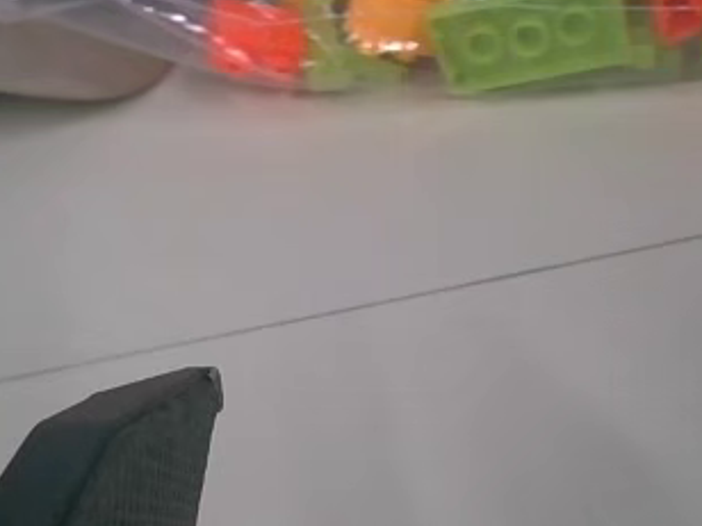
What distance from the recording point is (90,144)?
12.75 inches

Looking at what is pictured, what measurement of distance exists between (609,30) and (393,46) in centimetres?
7.2

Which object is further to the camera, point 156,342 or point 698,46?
point 698,46

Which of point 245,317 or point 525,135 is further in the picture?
point 525,135

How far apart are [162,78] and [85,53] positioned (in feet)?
0.093

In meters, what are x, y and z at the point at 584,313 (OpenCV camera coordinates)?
(0.062, 0.013, 0.234)

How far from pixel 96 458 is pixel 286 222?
20.9 centimetres

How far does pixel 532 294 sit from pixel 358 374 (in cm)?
5.3

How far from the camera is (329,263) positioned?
0.863ft

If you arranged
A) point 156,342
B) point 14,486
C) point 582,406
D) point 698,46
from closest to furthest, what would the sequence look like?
point 14,486 → point 582,406 → point 156,342 → point 698,46

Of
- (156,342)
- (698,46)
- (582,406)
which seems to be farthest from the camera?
(698,46)

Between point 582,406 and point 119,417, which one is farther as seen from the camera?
point 582,406

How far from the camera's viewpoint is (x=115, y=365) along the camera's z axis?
0.243m

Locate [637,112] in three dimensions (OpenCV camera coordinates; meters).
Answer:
(0.097, -0.051, 0.300)

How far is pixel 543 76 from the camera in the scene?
1.007ft

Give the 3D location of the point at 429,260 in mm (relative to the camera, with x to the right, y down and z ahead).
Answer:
(23, -1, 258)

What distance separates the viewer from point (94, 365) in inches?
9.59

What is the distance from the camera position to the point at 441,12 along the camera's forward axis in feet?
0.981

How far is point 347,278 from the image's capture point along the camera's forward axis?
0.843 ft

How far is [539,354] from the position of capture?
0.740 feet

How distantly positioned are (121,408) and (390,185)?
21.0 cm

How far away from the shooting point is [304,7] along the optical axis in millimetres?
318

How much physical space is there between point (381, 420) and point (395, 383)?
0.040ft
